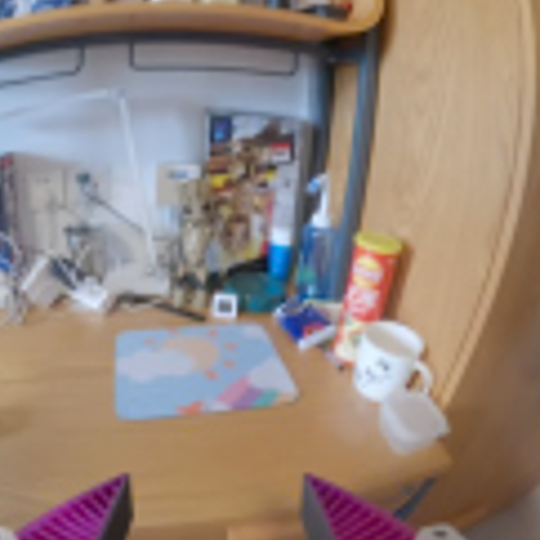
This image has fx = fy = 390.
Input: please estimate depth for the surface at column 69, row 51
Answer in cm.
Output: 62.5 cm
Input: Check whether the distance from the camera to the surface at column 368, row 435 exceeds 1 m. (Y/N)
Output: N
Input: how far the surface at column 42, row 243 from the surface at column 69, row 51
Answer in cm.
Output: 43.5 cm
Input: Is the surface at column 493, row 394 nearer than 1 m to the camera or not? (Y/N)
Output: Y
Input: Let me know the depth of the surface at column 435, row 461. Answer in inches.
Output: 17.9 in
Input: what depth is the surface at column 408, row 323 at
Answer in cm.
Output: 58.9 cm
